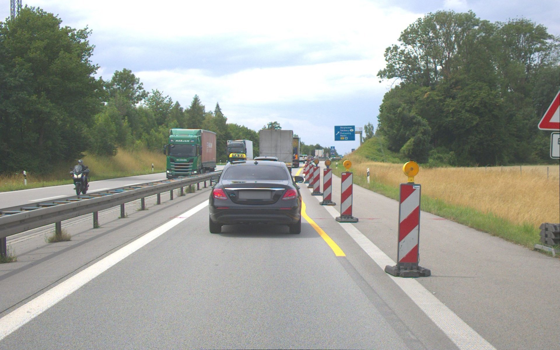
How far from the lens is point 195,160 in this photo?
77.9 m

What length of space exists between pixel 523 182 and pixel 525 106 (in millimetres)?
37134

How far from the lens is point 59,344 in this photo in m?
8.07

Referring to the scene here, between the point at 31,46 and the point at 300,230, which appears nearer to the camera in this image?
the point at 300,230

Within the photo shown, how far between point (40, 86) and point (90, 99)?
173 inches

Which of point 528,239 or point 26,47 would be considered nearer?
point 528,239

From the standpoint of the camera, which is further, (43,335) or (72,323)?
(72,323)

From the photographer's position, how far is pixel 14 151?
79.3 meters

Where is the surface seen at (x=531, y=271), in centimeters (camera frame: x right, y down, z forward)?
(350, 136, 1379)

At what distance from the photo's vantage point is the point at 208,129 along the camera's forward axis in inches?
3141

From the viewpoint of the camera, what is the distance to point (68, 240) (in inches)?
767

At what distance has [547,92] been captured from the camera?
15.6m

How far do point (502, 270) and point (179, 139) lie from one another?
214 ft

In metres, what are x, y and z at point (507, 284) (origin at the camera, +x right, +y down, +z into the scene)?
(2.81, 1.38, 12.22)

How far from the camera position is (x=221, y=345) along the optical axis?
320 inches

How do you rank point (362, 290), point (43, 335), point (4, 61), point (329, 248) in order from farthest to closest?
point (4, 61), point (329, 248), point (362, 290), point (43, 335)

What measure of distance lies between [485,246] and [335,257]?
3502 millimetres

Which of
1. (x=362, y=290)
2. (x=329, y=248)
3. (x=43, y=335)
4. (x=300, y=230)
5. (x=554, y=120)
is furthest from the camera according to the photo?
(x=300, y=230)

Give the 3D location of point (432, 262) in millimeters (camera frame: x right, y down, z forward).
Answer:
(2294, 1344, 14850)

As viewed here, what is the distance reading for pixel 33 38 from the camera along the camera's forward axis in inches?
3073

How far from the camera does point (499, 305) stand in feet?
34.6

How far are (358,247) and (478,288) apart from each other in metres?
5.50

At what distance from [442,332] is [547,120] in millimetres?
7547
